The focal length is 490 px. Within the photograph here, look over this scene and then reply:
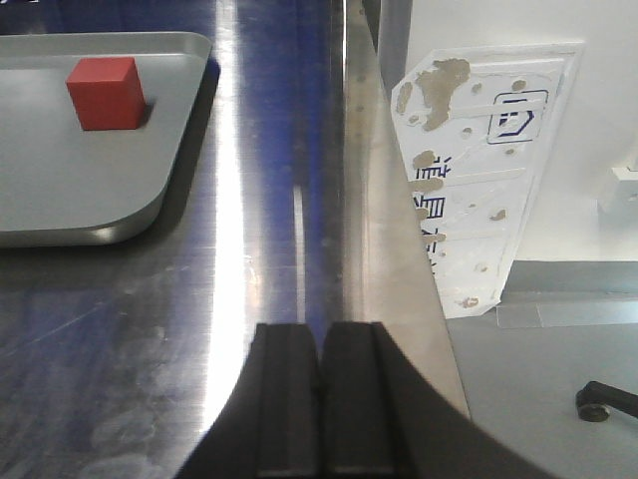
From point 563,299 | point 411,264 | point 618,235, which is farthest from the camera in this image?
point 563,299

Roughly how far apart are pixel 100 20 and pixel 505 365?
3.311 feet

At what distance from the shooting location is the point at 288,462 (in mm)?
72

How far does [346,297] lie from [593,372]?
3.471 ft

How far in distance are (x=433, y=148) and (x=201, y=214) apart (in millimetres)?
684

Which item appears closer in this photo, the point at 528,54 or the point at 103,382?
the point at 103,382

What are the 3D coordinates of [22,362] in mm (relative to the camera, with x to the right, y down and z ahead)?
(-121, 58, 204)

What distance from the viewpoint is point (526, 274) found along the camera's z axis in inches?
46.42

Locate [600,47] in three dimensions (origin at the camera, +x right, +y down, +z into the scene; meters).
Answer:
(0.461, -0.282, 0.811)

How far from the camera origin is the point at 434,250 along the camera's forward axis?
3.450 ft

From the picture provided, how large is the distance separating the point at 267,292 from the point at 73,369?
8.5 centimetres

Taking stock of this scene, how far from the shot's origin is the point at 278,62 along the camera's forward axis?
1.378 feet

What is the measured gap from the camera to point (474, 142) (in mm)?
891

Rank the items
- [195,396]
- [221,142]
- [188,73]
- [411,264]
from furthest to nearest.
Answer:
[188,73] → [221,142] → [411,264] → [195,396]

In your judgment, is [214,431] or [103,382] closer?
[214,431]

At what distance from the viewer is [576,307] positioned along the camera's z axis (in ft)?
3.91

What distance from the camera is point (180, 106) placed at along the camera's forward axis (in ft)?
1.18

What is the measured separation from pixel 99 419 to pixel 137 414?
0.045ft

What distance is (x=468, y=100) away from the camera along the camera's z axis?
0.84m

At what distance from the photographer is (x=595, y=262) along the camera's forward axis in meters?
1.15

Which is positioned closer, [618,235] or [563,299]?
[618,235]

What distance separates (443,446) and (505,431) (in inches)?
41.57

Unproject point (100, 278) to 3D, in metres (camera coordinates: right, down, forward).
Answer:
(-0.104, 0.028, 0.239)
